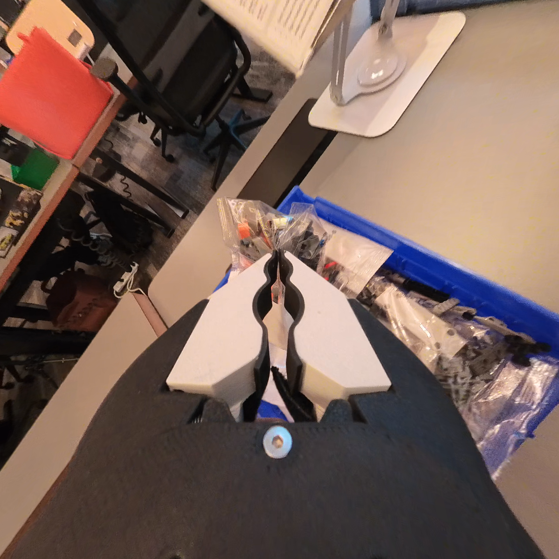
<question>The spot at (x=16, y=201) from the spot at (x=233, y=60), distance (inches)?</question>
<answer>49.3</answer>
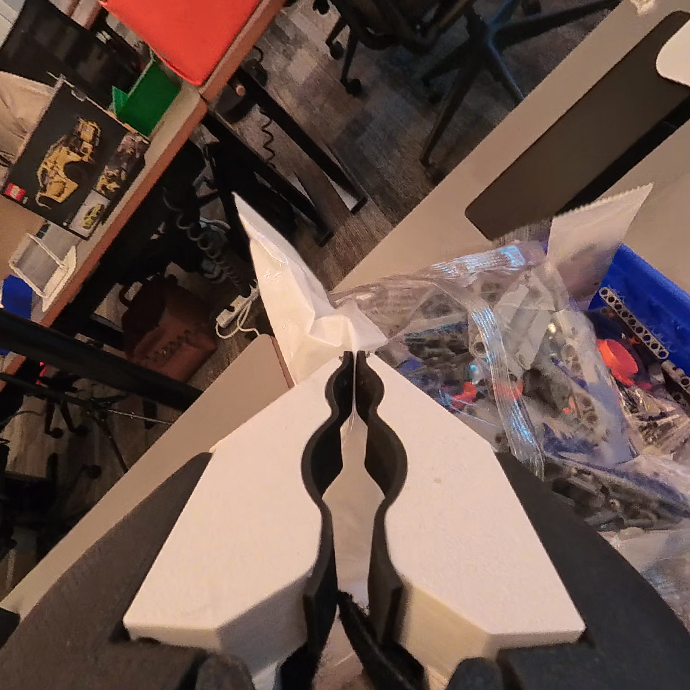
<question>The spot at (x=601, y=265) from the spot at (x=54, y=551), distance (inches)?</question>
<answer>36.9</answer>
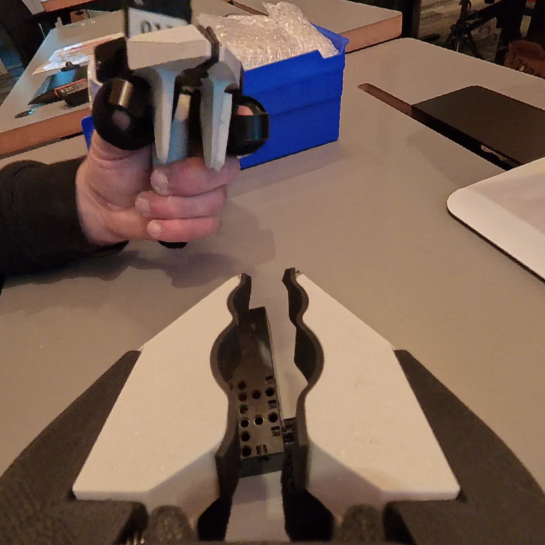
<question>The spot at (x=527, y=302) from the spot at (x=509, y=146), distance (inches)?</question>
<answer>8.8</answer>
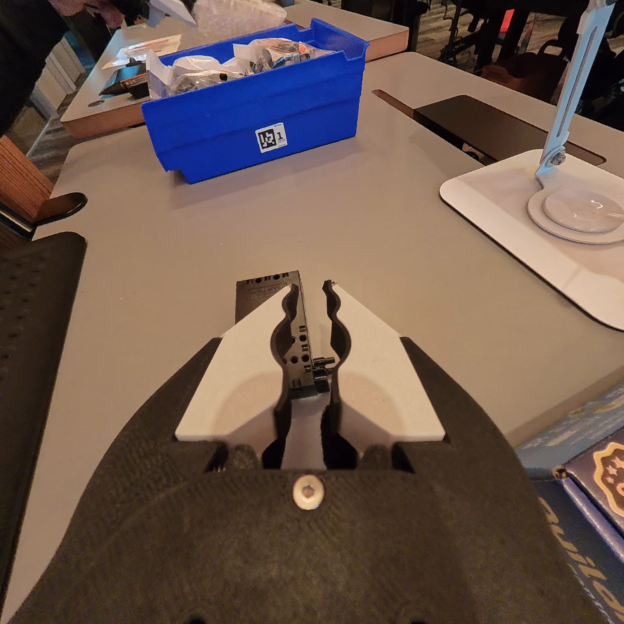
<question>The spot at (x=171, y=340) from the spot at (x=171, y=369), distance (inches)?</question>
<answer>1.2</answer>
